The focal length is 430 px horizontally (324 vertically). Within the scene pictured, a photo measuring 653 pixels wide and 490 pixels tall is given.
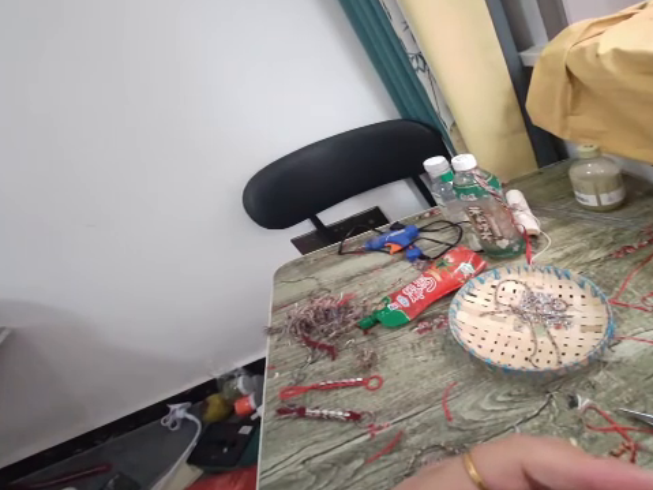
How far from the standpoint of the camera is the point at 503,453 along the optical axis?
135 millimetres

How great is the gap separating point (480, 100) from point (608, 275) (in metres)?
0.427

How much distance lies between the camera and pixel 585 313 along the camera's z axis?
0.485 m

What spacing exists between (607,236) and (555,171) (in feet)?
0.864

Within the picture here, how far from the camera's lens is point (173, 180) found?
109.9 centimetres

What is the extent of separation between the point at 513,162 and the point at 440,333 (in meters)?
0.474

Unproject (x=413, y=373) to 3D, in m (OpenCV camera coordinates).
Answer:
(0.107, 0.195, 0.540)

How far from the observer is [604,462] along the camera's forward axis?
0.123 m

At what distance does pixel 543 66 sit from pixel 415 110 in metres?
0.333

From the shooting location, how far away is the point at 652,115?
0.434m

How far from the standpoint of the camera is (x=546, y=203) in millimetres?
706

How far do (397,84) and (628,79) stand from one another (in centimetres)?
50.5

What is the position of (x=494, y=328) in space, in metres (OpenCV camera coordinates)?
(0.204, 0.132, 0.526)

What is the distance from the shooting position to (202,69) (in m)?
0.892

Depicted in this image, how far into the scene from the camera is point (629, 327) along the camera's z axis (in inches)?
17.71

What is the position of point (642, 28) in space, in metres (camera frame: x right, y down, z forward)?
(0.401, -0.364, 0.437)

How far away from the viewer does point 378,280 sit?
727mm

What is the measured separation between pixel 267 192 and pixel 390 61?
440mm
